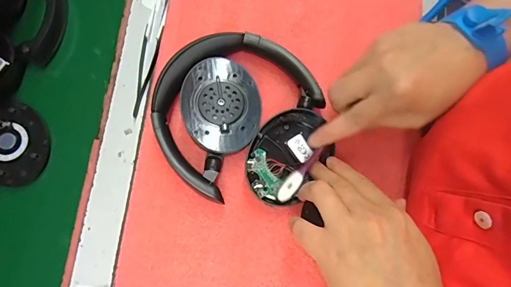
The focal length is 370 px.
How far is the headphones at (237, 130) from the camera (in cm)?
33.3
